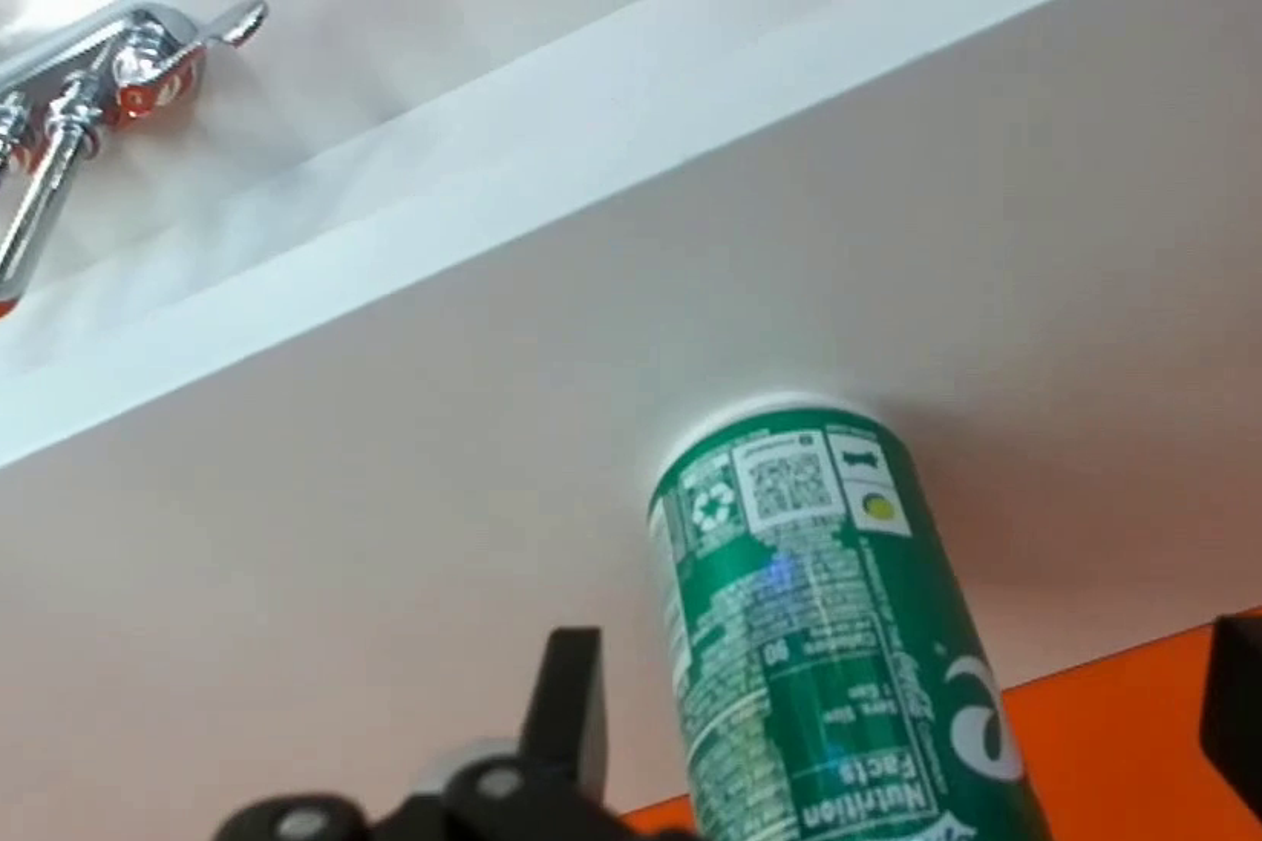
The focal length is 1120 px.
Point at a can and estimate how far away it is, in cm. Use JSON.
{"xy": [864, 798], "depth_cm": 16.3}
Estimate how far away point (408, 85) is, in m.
0.669
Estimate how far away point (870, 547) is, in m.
0.191
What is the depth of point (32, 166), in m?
0.645
